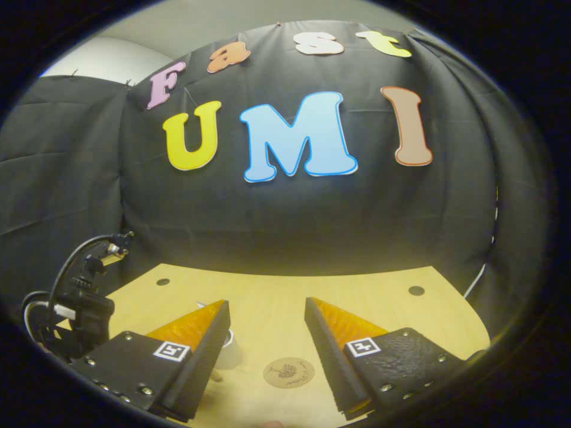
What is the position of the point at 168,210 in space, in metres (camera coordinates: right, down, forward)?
(-0.509, -0.023, 0.723)

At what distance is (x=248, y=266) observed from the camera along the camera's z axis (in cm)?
65.8

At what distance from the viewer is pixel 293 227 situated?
59.2 centimetres

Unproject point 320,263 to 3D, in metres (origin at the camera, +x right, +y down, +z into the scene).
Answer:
(0.117, 0.178, 0.593)

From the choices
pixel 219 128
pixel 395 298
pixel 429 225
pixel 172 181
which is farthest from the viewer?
pixel 172 181

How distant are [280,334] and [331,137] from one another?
1.878 feet

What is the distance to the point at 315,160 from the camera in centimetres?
52.5

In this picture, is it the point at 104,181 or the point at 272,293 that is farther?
the point at 104,181

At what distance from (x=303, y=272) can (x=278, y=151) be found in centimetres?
45.0

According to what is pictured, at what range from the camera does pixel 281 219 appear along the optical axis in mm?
597

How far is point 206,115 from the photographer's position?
62.3 cm

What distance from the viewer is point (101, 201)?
27.05 inches

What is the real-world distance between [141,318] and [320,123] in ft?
2.683

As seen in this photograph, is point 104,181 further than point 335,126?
Yes

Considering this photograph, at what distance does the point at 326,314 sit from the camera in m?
0.115

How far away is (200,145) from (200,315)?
0.723 m

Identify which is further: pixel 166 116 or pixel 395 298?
pixel 166 116

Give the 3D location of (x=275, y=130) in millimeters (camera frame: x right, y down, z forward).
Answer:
(-25, -301, 556)

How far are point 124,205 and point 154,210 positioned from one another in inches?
12.39

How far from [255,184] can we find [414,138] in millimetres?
539

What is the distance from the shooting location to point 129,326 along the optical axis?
11.49 inches

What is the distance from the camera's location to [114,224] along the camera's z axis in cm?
77.9

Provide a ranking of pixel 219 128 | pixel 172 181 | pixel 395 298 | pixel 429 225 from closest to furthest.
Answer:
pixel 395 298, pixel 429 225, pixel 219 128, pixel 172 181
